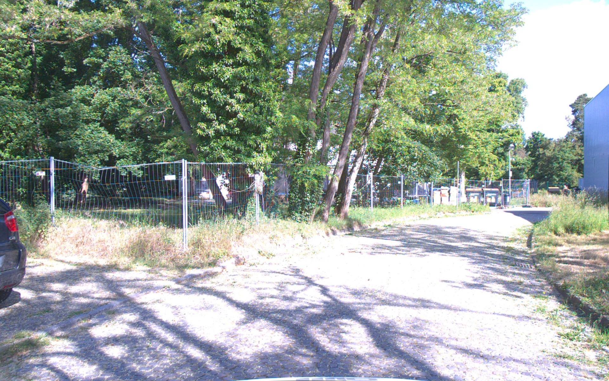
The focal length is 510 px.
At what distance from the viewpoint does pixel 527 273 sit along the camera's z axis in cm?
981

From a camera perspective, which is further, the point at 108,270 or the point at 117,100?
the point at 117,100

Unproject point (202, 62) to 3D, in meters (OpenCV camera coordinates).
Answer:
(-2.66, -2.96, 12.71)

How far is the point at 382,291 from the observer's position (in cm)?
771

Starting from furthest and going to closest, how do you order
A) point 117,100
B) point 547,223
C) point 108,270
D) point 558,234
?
1. point 117,100
2. point 547,223
3. point 558,234
4. point 108,270

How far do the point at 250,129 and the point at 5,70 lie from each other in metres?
20.1

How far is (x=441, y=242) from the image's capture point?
14.5 metres

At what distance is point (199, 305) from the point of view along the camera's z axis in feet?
21.7

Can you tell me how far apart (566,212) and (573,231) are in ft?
5.56

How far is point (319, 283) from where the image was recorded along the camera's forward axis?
8.38 metres

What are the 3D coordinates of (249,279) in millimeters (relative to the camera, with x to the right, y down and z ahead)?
(-1019, 1495, 8732)

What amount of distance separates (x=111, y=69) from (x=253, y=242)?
21.7 metres

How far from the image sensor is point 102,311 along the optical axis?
6525 millimetres

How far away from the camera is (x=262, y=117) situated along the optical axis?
13.4 m

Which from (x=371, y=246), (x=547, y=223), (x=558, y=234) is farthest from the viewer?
(x=547, y=223)

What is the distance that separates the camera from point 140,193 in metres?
37.4

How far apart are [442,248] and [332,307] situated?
7065 millimetres

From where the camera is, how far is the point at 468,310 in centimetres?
667

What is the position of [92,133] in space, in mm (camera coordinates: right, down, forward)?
(-12043, -2867, 28399)

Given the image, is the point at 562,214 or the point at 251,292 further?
the point at 562,214

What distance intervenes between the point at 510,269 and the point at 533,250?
11.4 ft

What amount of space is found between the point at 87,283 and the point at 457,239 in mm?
10685
